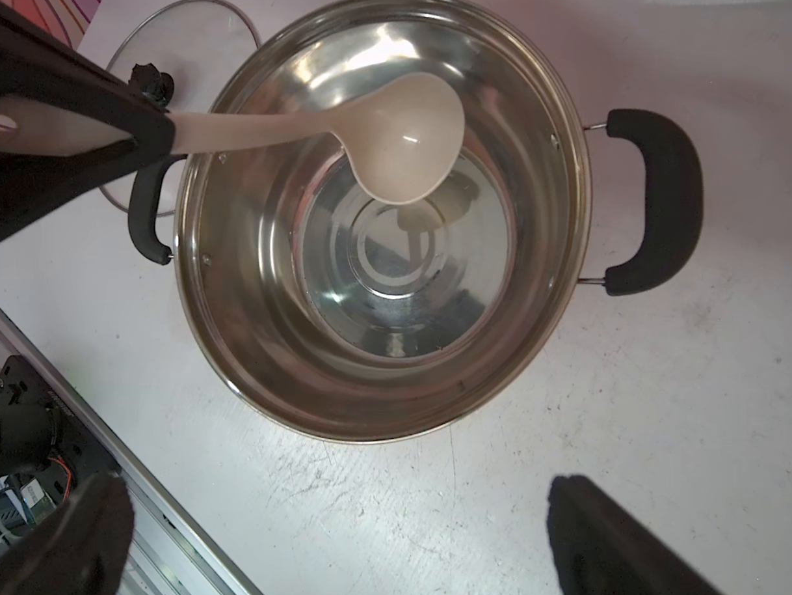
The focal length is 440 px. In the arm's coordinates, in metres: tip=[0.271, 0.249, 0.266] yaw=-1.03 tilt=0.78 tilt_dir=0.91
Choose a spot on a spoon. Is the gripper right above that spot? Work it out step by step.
Spoon: at (396, 129)
Going straight down, the gripper lands at: (443, 428)
Error right in the picture ≈ -0.029 m
Error up in the picture ≈ 0.182 m
Picture right, in the arm's axes = (cos(yaw), sin(yaw)) = (cos(-1.03), sin(-1.03)) = (0.515, -0.857)
Picture up, in the arm's axes = (-sin(yaw), cos(yaw)) = (0.857, 0.515)
Move = error right × picture right + error up × picture up = -0.029 × (0.515, -0.857) + 0.182 × (0.857, 0.515) = (0.141, 0.119) m
New position = tip + move = (0.271, 0.249) + (0.141, 0.119) = (0.412, 0.368) m
Distance to move = √(0.141² + 0.119²) = 0.185 m
Lined up (within 0.02 m)? 0.185 ≥ 0.02, so no
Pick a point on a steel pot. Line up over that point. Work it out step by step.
Steel pot: at (370, 314)
Going straight down, the gripper lands at: (443, 428)
Error right in the picture ≈ -0.073 m
Error up in the picture ≈ 0.071 m
Picture right, in the arm's axes = (cos(yaw), sin(yaw)) = (cos(-1.03), sin(-1.03)) = (0.515, -0.857)
Picture up, in the arm's axes = (-sin(yaw), cos(yaw)) = (0.857, 0.515)
Move = error right × picture right + error up × picture up = -0.073 × (0.515, -0.857) + 0.071 × (0.857, 0.515) = (0.023, 0.099) m
New position = tip + move = (0.271, 0.249) + (0.023, 0.099) = (0.294, 0.348) m
Distance to move = √(0.023² + 0.099²) = 0.102 m
Lined up to begin with (within 0.02 m)? 0.102 ≥ 0.02, so no
